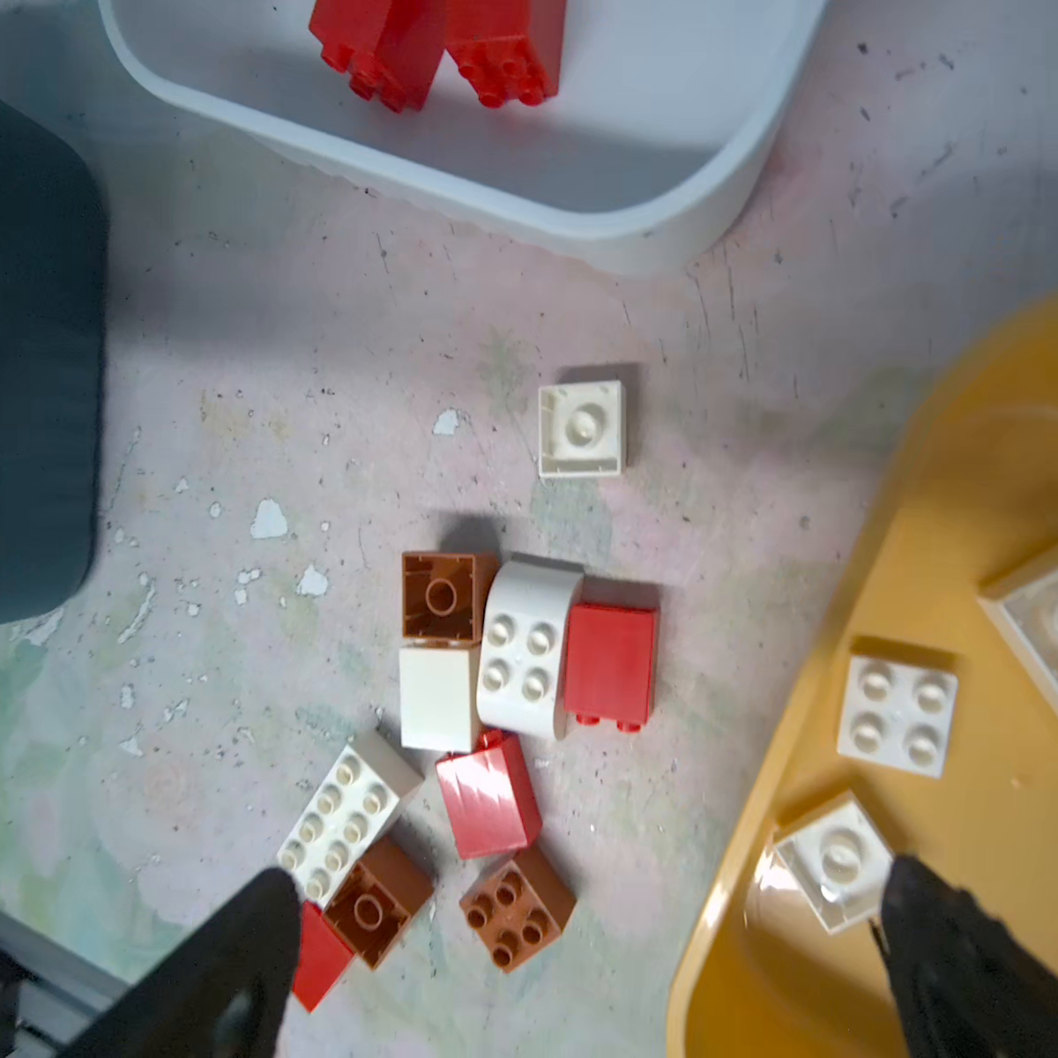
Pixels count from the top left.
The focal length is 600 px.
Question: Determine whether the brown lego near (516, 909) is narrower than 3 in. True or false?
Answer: True

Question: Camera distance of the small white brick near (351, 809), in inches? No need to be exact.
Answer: Around 10 in.

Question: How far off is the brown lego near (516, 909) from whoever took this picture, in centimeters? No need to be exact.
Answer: The brown lego near (516, 909) sits about 23 cm away.

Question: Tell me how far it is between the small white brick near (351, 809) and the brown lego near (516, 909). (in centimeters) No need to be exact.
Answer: Roughly 8 cm in a straight line.

